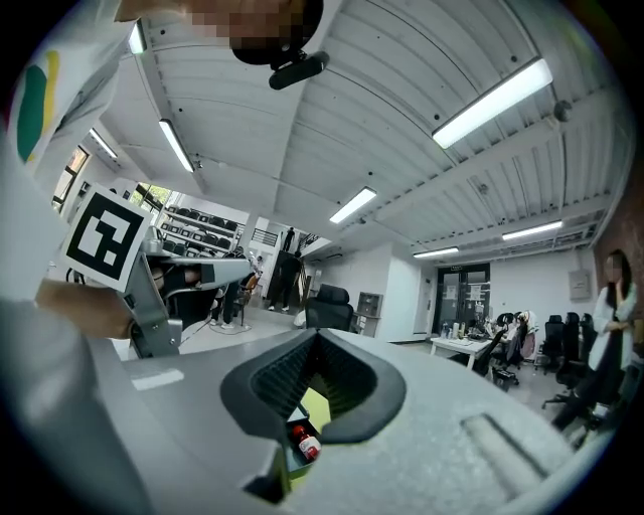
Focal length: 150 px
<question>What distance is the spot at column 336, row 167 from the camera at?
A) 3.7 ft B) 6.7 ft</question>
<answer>B) 6.7 ft</answer>
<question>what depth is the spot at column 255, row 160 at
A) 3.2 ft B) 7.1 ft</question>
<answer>B) 7.1 ft</answer>
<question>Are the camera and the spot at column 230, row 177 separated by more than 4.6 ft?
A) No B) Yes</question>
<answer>B) Yes</answer>
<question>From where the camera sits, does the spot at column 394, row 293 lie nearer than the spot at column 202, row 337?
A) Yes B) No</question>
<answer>B) No</answer>
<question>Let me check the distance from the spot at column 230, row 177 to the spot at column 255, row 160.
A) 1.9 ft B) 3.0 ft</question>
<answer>B) 3.0 ft</answer>
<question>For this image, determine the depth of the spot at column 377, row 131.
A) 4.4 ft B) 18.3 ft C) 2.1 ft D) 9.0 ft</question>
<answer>A) 4.4 ft</answer>
